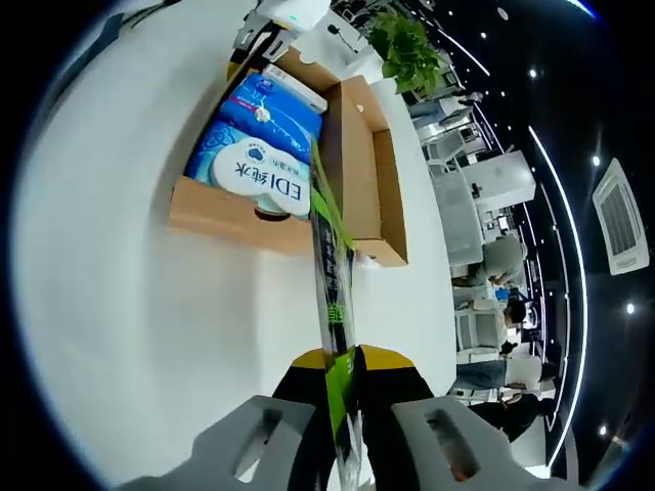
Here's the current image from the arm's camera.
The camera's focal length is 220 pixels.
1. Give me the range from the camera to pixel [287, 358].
Approximately 19.5 cm
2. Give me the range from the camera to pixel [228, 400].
Approximately 13.0 cm
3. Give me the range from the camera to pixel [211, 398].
Approximately 12.1 cm
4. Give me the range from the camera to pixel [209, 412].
Approximately 11.3 cm
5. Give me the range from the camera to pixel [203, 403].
Approximately 11.3 cm
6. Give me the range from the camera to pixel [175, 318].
Approximately 12.4 cm
